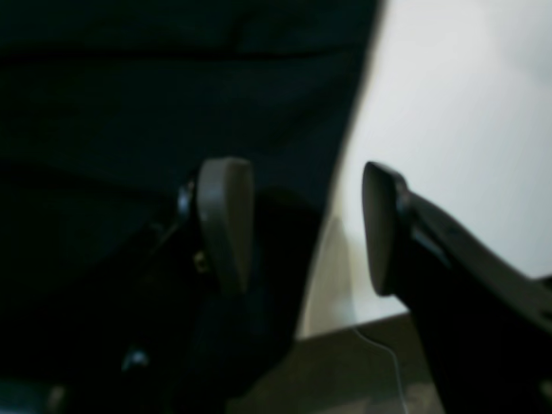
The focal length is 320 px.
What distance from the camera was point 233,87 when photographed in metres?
0.14

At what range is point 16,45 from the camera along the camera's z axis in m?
0.13

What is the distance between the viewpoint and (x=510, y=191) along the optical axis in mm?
141

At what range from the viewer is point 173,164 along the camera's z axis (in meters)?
0.14

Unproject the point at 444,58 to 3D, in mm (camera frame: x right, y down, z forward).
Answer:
(79, -70, 141)

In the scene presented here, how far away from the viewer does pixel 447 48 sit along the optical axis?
5.54 inches

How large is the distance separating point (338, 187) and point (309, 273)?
0.04 metres

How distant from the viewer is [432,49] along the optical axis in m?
0.14

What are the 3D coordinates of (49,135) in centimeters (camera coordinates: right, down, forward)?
(-9.0, -2.8, 13.4)

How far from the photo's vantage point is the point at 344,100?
5.41 inches

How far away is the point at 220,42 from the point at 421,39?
91 mm

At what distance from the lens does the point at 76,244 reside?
0.12m

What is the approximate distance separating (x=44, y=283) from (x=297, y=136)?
4.33 inches

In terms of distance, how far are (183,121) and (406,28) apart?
109 mm

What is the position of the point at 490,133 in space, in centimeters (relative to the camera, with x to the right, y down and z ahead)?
(10.3, -3.5, 14.1)

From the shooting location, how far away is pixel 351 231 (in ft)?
0.44

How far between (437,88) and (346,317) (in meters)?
0.11

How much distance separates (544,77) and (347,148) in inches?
4.32
